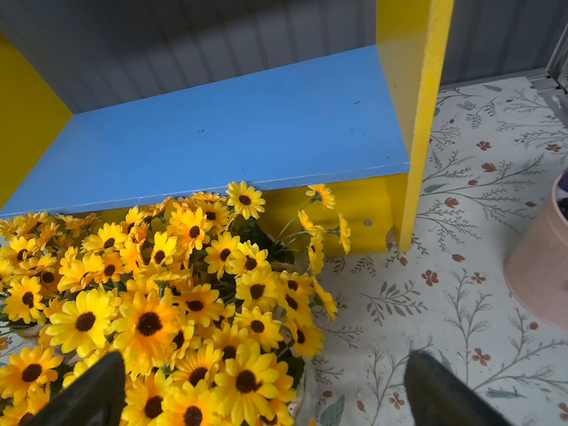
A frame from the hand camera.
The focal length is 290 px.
Tell me the distance from the viewpoint to pixel (163, 360). [inches]
6.8

quick q: pixel (330, 373) under 20 inches from the cam? Reply YES or NO.
YES

Work out how far pixel (540, 342) is from the camera's viewpoint. [inches]
11.0

